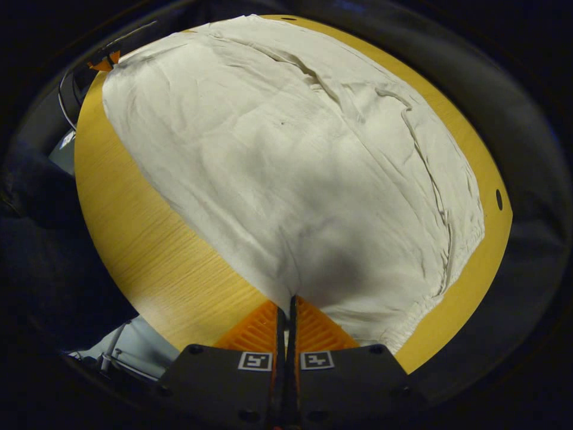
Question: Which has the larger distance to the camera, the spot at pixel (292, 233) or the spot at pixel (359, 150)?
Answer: the spot at pixel (359, 150)

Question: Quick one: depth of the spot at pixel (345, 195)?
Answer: 15.6 centimetres

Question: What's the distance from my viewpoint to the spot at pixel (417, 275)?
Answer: 15.5 centimetres

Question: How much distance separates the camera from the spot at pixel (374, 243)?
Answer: 15.2 centimetres

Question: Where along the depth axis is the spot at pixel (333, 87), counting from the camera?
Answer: 16.5 centimetres

